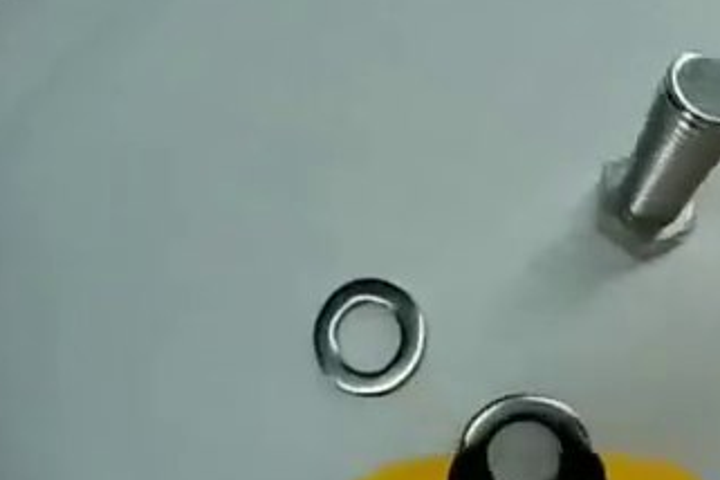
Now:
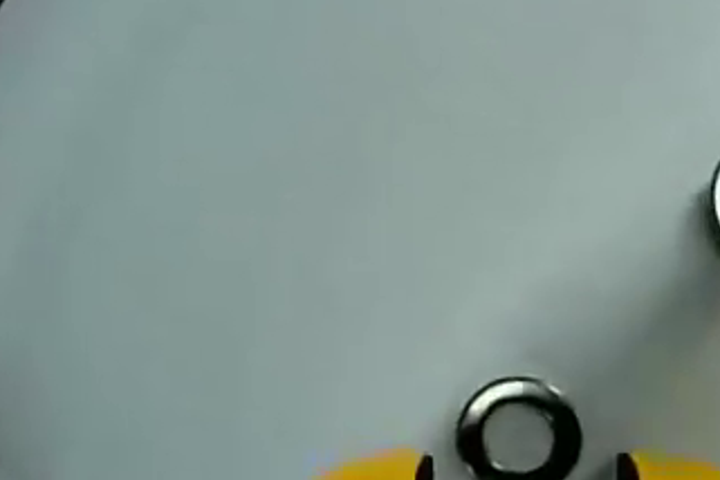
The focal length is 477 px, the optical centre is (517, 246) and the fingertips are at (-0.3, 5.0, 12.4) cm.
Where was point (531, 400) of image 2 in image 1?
[389, 306]
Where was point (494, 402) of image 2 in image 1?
[358, 300]
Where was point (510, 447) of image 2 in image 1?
[362, 347]
